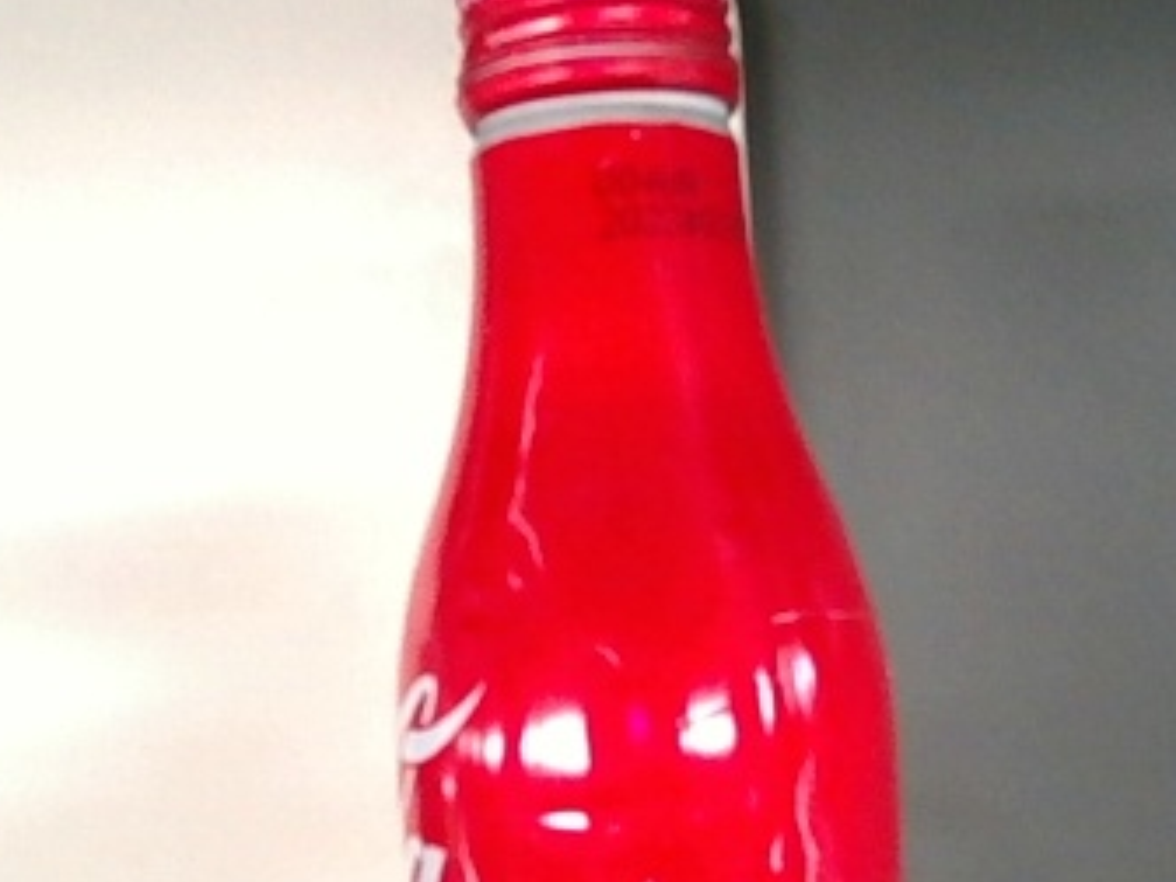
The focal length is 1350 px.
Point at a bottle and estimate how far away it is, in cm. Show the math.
Location: (642, 719)
Edges: (403, 673), (881, 648)
Span in pixels = sqrt((881 - 403)**2 + (673 - 648)**2) = 479 px
Physical span ~ 4.3 cm
Distance from the camera = focal length * physical span / span in pixels = 1350 * 4.3 / 479 = 12.1 cm
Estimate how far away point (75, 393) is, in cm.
32.1
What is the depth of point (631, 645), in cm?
11.2
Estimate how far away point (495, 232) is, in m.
0.122
